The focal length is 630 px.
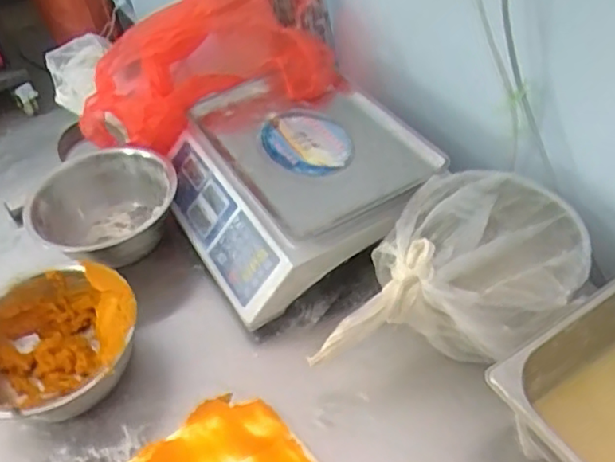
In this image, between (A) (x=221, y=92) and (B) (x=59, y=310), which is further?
(A) (x=221, y=92)

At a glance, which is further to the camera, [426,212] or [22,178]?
[22,178]

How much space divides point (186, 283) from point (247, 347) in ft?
0.553

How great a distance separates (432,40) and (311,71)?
30.0 centimetres

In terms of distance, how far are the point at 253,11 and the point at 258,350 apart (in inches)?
20.71

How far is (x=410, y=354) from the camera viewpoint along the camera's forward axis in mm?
768

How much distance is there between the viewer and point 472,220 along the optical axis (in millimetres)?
689

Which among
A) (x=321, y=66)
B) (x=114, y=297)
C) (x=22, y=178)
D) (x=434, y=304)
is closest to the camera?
(x=434, y=304)

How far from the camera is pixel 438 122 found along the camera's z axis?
1130mm

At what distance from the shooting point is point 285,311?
77.7 cm

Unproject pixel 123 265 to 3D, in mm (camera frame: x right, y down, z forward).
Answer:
(-259, 49, 888)

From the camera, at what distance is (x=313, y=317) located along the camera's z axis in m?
0.798

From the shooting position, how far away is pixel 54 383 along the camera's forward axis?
2.474 ft

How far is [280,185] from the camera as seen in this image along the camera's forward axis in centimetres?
79.8

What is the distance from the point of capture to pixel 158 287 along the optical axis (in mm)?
900

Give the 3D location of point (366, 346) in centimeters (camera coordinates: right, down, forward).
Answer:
(7.1, 13.8, 75.7)

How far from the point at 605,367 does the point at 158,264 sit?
58.7 cm

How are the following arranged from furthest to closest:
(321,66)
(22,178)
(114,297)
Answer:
(22,178) → (321,66) → (114,297)

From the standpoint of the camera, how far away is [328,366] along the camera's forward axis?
2.491 feet

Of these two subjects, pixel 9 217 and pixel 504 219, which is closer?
pixel 504 219

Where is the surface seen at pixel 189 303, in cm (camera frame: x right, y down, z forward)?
(-16.6, 10.3, 89.2)

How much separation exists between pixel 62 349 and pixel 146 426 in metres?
0.150

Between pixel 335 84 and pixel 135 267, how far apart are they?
0.398 meters
